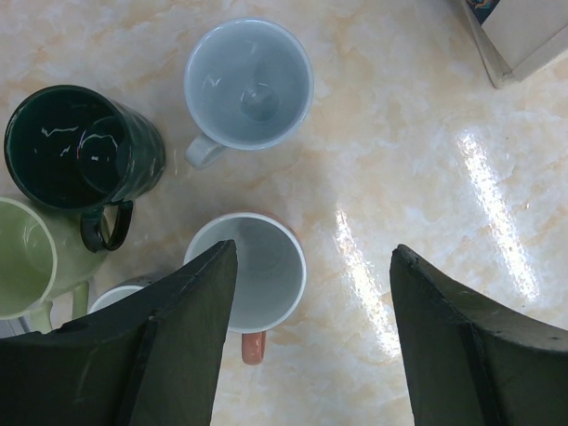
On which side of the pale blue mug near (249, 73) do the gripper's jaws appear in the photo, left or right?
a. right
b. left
a
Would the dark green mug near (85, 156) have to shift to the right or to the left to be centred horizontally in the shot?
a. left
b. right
b
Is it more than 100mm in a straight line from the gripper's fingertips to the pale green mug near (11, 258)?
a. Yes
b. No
a
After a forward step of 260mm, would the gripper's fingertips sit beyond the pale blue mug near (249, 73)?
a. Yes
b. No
a
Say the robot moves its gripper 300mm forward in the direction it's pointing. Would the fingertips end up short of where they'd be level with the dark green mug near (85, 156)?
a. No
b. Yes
a
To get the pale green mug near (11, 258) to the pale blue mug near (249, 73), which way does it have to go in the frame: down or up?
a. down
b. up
b
